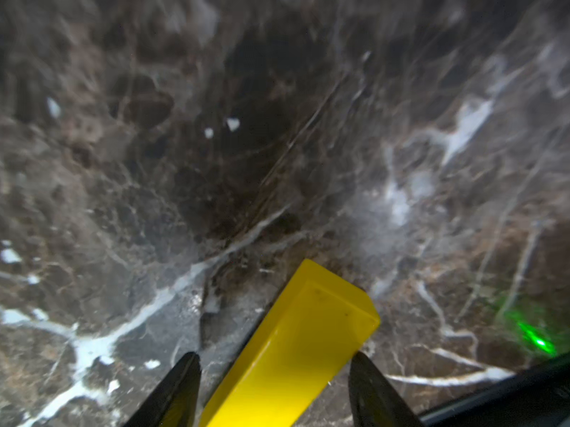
Q1. From the viewpoint of this shot, is the surface at (180, 209) under 40 mm away?
[A] Yes
[B] No
A1. [B] No

Q2. I'm wondering how far the surface at (180, 209) is from the surface at (443, 47).
[A] 151 mm
[B] 56 mm
[C] 91 mm
[D] 34 mm
A2. [C] 91 mm

Q3. I'd like the distance from the camera to the surface at (443, 47).
[A] 117 mm
[B] 196 mm
[C] 70 mm
[D] 328 mm
A3. [C] 70 mm

Q4. Judge whether the surface at (28, 119) lies more than 30 mm away from the camera.
[A] Yes
[B] No
A4. [A] Yes

Q5. How far apart are the surface at (356, 353) and the surface at (356, 232) in real space, point to point?
[A] 40 mm
[B] 8 mm
[C] 18 mm
A5. [A] 40 mm

Q6. I need the actual distance from the surface at (251, 45) to the surface at (78, 39), not the on-screen one.
[A] 48 mm
[B] 25 mm
A6. [A] 48 mm

